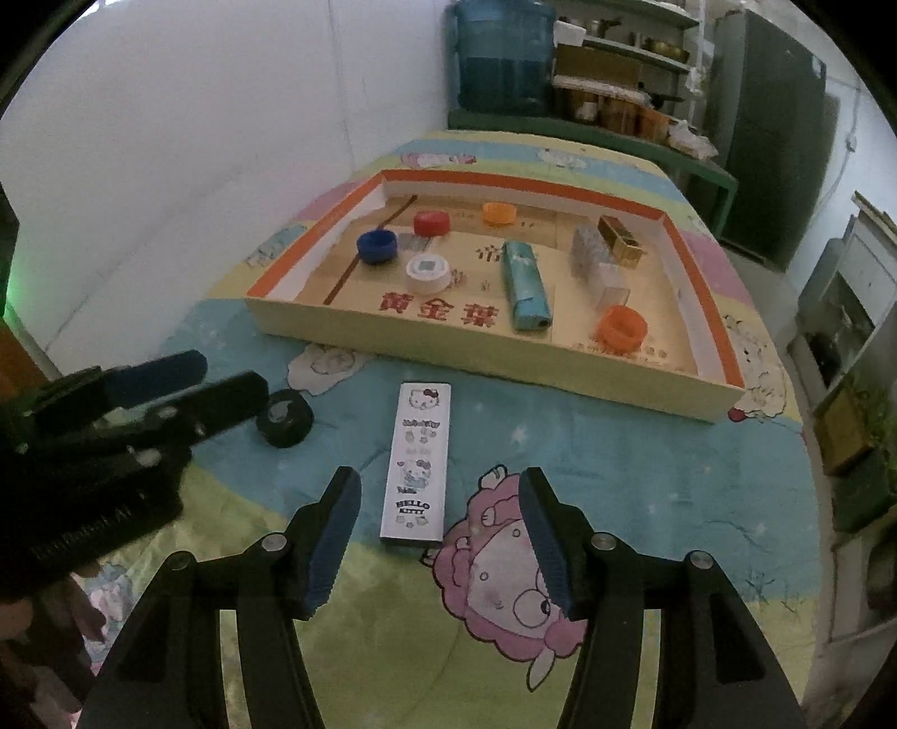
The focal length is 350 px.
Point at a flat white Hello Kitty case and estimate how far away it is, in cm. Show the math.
Position in the image: (416, 460)
Edge pixels: (389, 460), (446, 464)
Span in the image = sqrt((446 - 389)**2 + (464 - 460)**2) = 57 px
Real span ~ 2.5 cm
Distance = focal length * real span / span in the image = 350 * 2.5 / 57 = 15.4 cm
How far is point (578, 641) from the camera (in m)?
0.102
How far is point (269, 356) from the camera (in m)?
0.198
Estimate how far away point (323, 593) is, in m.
0.069
